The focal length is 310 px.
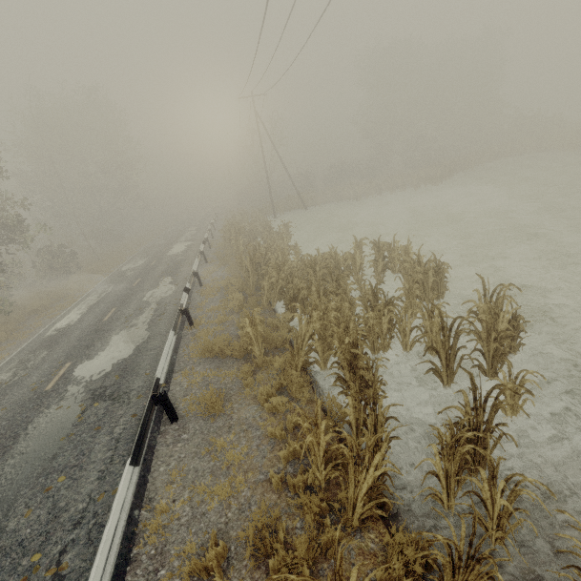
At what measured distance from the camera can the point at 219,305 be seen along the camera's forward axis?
13131mm

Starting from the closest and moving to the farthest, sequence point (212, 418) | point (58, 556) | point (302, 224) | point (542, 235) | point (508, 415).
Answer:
point (58, 556), point (508, 415), point (212, 418), point (542, 235), point (302, 224)

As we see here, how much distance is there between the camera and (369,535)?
14.2ft

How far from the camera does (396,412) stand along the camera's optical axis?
6443mm

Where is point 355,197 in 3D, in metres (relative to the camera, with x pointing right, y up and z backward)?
(7.00, 10.06, -32.65)

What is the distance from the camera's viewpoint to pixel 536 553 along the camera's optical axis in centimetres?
388

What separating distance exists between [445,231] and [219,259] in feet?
44.3

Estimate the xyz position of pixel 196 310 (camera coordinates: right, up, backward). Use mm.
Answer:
(-4120, -873, -13426)

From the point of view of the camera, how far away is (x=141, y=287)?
18.1 m

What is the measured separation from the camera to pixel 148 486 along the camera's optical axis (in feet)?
18.8

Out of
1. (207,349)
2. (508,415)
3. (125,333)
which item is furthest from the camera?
(125,333)

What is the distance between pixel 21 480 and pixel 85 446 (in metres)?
1.14

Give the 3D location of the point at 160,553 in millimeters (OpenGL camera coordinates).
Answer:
(-1943, -3947, -4645)

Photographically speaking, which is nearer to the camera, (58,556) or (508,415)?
(58,556)

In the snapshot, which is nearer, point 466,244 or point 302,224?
point 466,244

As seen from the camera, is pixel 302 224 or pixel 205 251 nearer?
pixel 205 251

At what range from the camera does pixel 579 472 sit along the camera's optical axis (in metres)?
4.62

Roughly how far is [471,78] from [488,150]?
11.1 meters

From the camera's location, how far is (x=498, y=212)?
1812 cm

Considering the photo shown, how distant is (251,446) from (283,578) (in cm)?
241

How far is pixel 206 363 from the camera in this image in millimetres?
9267

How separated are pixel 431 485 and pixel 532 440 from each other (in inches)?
79.3
